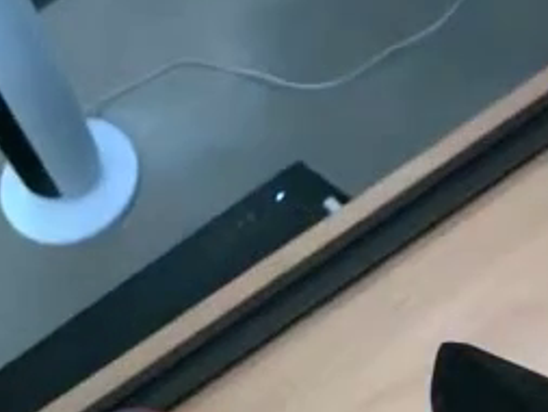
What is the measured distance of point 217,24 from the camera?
1555mm

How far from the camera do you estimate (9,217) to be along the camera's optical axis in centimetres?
136.5

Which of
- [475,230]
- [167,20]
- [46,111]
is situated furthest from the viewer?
[167,20]

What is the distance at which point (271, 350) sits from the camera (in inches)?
13.73

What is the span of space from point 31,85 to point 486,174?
2.941 ft

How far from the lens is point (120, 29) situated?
1.574 m

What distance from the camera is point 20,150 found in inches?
47.75

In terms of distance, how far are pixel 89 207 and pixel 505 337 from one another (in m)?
1.110

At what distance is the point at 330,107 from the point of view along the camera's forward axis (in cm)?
142.6

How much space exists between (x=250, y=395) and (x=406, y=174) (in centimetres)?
13.5

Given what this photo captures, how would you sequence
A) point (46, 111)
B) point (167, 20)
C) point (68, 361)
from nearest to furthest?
point (68, 361) < point (46, 111) < point (167, 20)

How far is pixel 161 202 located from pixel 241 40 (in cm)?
41.0

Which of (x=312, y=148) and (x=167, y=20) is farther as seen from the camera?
(x=167, y=20)

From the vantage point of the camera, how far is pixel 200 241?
78.6cm

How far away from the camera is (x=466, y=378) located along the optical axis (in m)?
0.100

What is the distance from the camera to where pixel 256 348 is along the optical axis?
1.139ft

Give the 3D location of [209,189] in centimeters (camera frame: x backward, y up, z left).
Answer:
(-136.1, 3.1, 12.9)

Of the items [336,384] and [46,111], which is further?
[46,111]

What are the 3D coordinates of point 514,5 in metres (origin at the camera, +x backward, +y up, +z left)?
(-1.505, 0.382, -0.446)

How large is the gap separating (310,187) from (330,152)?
0.584 meters

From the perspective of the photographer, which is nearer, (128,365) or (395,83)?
(128,365)

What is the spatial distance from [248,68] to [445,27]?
38.5 centimetres

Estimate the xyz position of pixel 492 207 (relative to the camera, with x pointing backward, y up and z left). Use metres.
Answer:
(-0.379, -0.002, -0.105)
